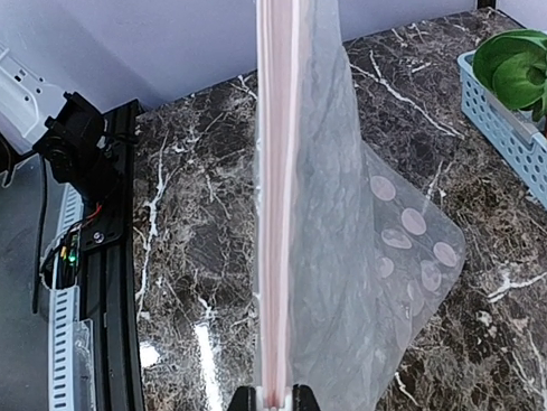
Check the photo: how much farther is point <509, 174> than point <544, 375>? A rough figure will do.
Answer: 126 mm
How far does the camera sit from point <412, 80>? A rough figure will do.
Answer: 507 mm
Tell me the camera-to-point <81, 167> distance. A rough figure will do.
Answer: 425 mm
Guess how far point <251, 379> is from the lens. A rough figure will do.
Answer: 320 mm
